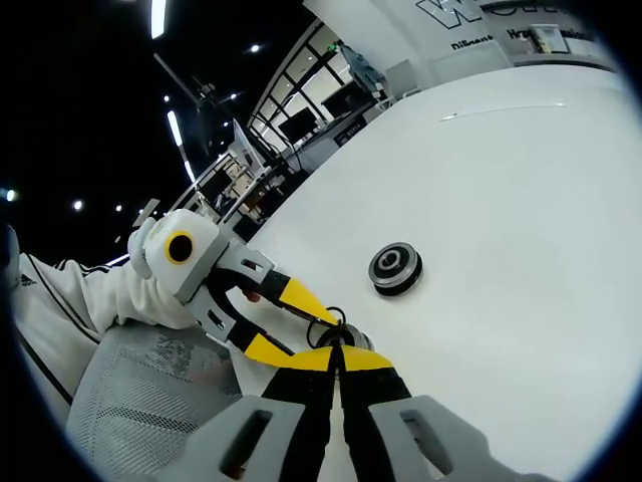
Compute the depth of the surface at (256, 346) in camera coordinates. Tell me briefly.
The surface at (256, 346) sits about 0.13 meters away.
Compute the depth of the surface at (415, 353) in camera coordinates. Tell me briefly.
The surface at (415, 353) sits about 0.11 meters away.
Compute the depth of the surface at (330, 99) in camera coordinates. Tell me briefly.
The surface at (330, 99) sits about 2.93 meters away.
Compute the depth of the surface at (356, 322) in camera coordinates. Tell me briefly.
The surface at (356, 322) sits about 0.16 meters away.
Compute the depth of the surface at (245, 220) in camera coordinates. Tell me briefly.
The surface at (245, 220) sits about 3.81 meters away.
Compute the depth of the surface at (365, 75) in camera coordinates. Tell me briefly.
The surface at (365, 75) sits about 1.73 meters away.
